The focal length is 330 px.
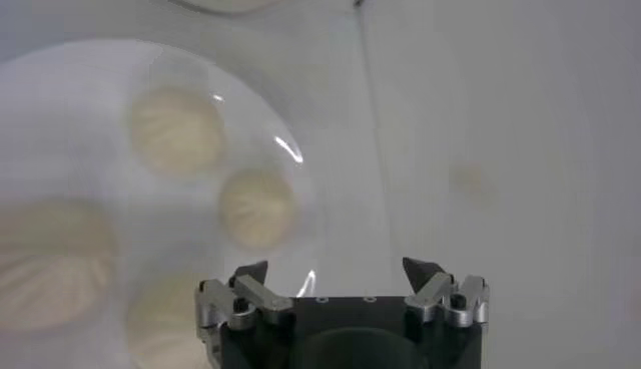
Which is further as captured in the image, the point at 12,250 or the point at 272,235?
the point at 272,235

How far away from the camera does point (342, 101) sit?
50.5cm

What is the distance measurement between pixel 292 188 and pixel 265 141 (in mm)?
61

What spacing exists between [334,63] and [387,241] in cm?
28.8

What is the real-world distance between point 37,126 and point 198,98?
12.9 cm

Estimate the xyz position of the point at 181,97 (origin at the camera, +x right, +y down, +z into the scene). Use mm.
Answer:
(-133, -87, 308)

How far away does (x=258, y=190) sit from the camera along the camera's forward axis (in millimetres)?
359

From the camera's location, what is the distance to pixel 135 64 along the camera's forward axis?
0.276 metres

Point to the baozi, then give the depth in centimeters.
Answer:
(257,205), 35.5 centimeters

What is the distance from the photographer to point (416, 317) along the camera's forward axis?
151mm

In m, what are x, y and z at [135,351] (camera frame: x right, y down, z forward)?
(-0.144, 0.123, 0.251)

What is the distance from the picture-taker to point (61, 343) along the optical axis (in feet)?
0.721

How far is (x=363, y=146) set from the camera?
0.522 meters

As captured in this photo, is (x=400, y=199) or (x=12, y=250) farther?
(x=400, y=199)

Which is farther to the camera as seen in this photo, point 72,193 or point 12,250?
point 72,193

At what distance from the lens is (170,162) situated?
0.297 meters

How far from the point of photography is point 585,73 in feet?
1.252

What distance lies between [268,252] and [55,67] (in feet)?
0.775
